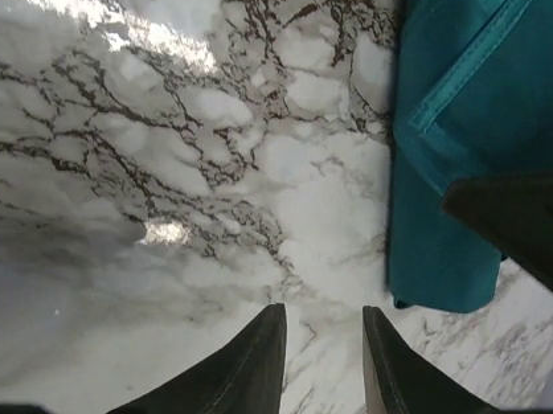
Operator: Find the distance between the teal napkin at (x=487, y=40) and the camera.
Robot: 18.1 centimetres
Operator: Whether the teal napkin is to the gripper's right. Return a boolean.
Robot: true
